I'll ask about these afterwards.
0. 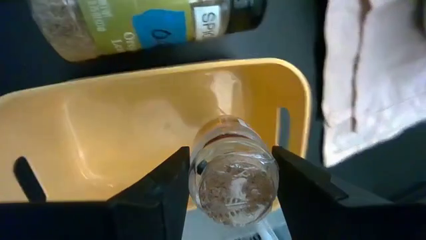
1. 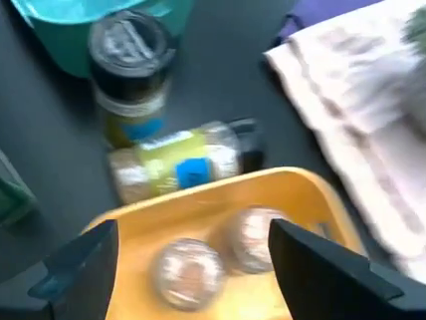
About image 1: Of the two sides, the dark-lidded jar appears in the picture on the left.
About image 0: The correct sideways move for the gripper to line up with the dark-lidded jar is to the left.
